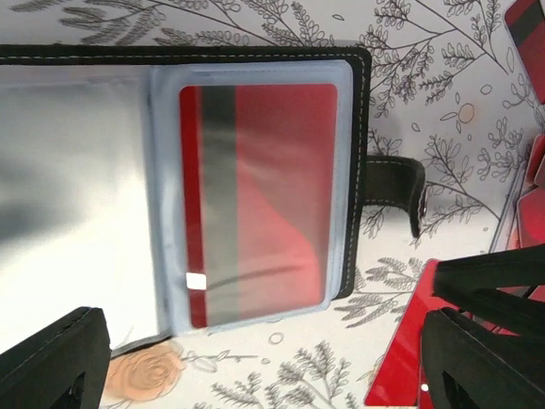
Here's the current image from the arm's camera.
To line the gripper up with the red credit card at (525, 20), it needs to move 11 cm to the right.
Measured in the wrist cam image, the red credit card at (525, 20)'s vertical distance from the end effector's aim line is 6 cm up.
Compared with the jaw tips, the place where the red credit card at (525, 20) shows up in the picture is higher.
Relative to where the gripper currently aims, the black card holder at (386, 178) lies 5 cm to the right and 0 cm up.
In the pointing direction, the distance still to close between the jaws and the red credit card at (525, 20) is 12 cm.
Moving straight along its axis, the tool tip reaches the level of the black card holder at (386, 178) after 8 cm.
